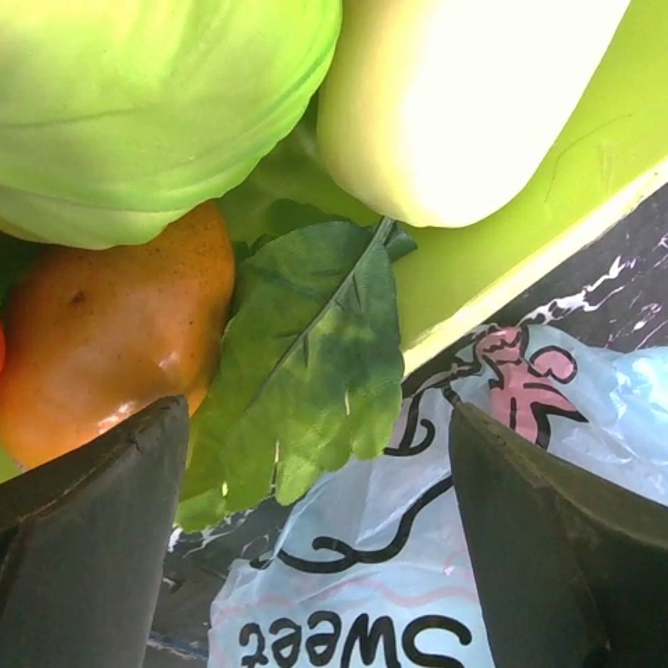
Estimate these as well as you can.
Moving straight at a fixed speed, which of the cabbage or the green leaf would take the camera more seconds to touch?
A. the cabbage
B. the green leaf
B
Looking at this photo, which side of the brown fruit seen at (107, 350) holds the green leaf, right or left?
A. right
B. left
A
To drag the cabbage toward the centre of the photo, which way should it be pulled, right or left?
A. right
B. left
A
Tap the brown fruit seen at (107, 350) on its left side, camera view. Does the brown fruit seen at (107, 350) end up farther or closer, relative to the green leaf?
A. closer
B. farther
A
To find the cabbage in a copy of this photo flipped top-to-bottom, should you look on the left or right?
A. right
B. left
B
